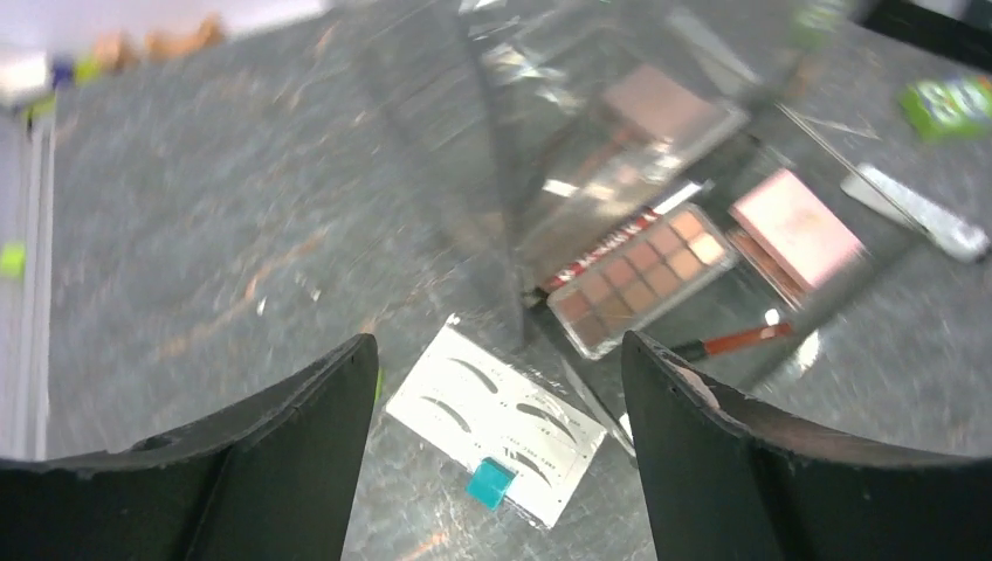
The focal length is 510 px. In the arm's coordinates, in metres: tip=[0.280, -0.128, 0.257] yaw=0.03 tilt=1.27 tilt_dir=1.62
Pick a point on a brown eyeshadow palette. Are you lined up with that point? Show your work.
Brown eyeshadow palette: pixel (673, 260)
Spot straight below the gripper: (516, 430)
Gap right in the picture ≈ 0.113 m
Gap up in the picture ≈ 0.109 m
Picture right, in the arm's axes = (cos(yaw), sin(yaw)) = (cos(0.03), sin(0.03)) = (1.000, 0.030)
Picture up, in the arm's axes = (-sin(yaw), cos(yaw)) = (-0.030, 1.000)
Move = gap right * picture right + gap up * picture up = 0.113 * (1.000, 0.030) + 0.109 * (-0.030, 1.000) = (0.110, 0.112) m
Target = tip + move = (0.280, -0.128) + (0.110, 0.112) = (0.390, -0.016) m
Distance to move = sqrt(0.110^2 + 0.112^2) = 0.157 m
Lined up (within 0.02 m)? 0.157 >= 0.02, so no
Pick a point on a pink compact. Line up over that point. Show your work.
Pink compact: pixel (790, 222)
Spot straight below the gripper: (516, 430)
Gap right in the picture ≈ 0.191 m
Gap up in the picture ≈ 0.126 m
Picture right, in the arm's axes = (cos(yaw), sin(yaw)) = (cos(0.03), sin(0.03)) = (1.000, 0.030)
Picture up, in the arm's axes = (-sin(yaw), cos(yaw)) = (-0.030, 1.000)
Move = gap right * picture right + gap up * picture up = 0.191 * (1.000, 0.030) + 0.126 * (-0.030, 1.000) = (0.187, 0.132) m
Target = tip + move = (0.280, -0.128) + (0.187, 0.132) = (0.467, 0.004) m
Distance to move = sqrt(0.187^2 + 0.132^2) = 0.229 m
Lined up before the move (within 0.02 m)? 0.229 >= 0.02, so no
